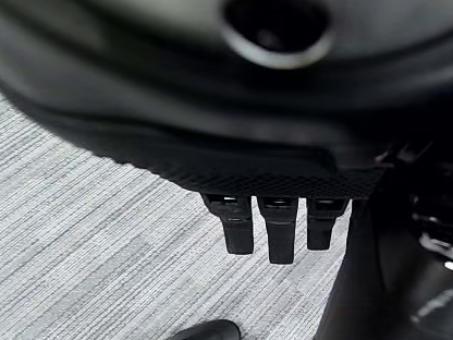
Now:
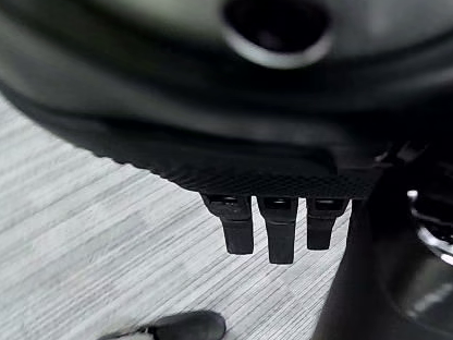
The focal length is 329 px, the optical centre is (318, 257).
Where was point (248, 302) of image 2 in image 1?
[259, 306]
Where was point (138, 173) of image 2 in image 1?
[136, 194]
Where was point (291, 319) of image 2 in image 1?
[303, 318]
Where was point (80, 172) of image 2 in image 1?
[79, 203]
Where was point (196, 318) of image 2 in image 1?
[211, 329]
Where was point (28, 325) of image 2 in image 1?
out of view
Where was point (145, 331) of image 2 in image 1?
out of view
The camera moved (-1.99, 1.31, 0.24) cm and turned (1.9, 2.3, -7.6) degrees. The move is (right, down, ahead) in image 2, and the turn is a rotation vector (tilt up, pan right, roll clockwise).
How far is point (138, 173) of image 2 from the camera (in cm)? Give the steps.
Same point in image 1: (136, 194)
Lens distortion: small
With the camera's turn undone = (136, 194) rotated by (-1.9, -2.3, 7.6) degrees = (129, 179)
Parallax in x = 129 - 138 = -9 px, too small to triangulate
Estimated depth ≈ 56.8 cm
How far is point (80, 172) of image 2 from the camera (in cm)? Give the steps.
Same point in image 1: (79, 203)
Lens distortion: small
With the camera's turn undone = (79, 203) rotated by (-1.9, -2.3, 7.6) degrees = (69, 180)
Parallax in x = 69 - 80 = -11 px
Pixels from centre = 69 - 318 = -249 px
Depth = (focal length · move right - pixels from centre · move ahead) / parallax = (329 · (-1.99) - (-249) · 0.24) / (-11) = (-654.71 - (-59.76)) / (-11) = -594.95 / (-11) = 54.1 cm
